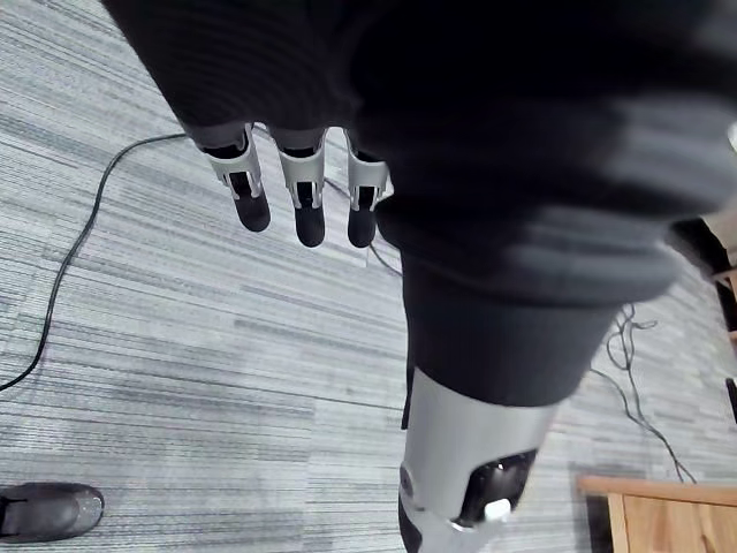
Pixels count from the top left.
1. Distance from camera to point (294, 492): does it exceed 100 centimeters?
No
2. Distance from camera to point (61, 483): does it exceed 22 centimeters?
Yes
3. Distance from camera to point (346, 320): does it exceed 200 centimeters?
No
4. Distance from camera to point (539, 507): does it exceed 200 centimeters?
No
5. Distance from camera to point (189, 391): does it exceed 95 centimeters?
No
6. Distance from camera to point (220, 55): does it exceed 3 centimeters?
Yes
